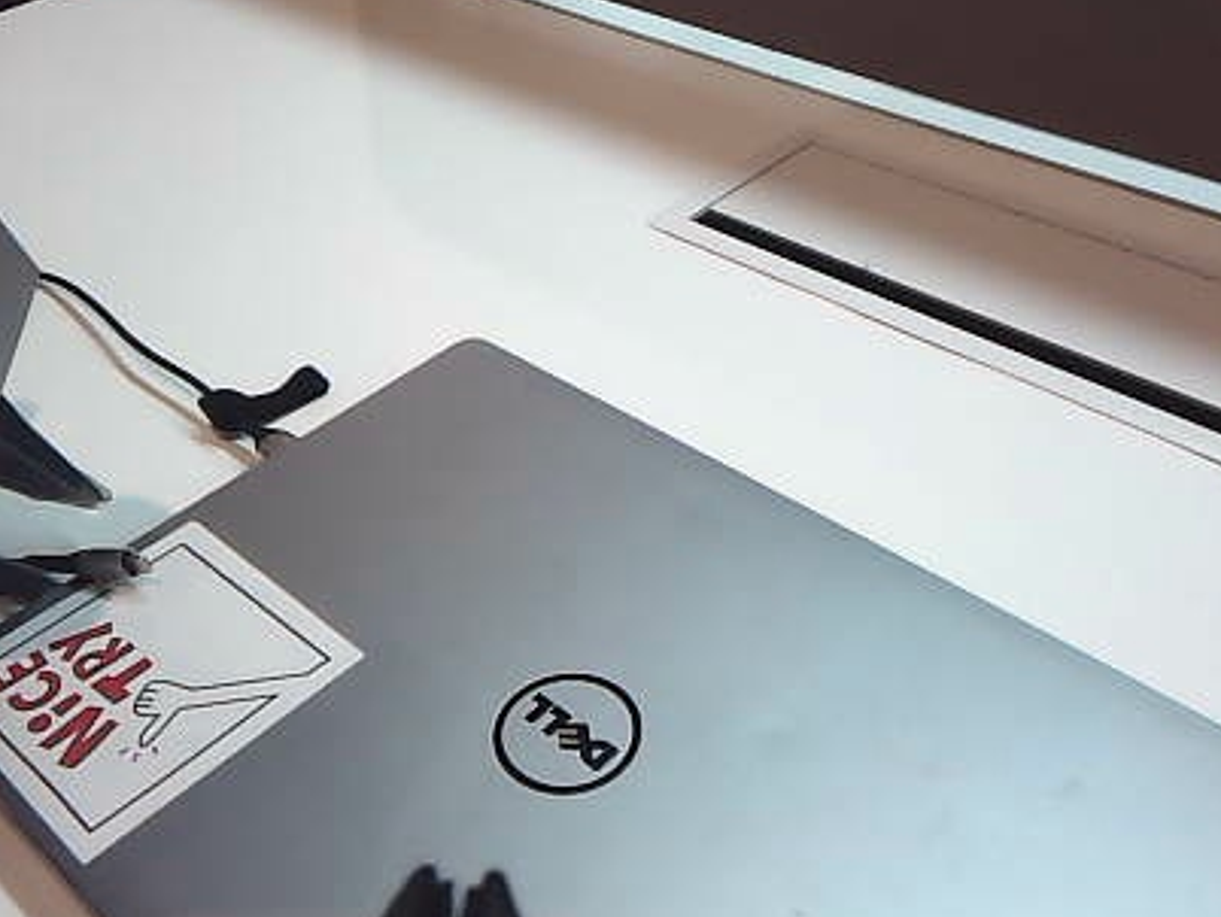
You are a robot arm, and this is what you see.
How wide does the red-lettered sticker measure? ~0.09 m
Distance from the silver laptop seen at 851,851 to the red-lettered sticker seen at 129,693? ~0.20 m
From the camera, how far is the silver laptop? ~0.34 m
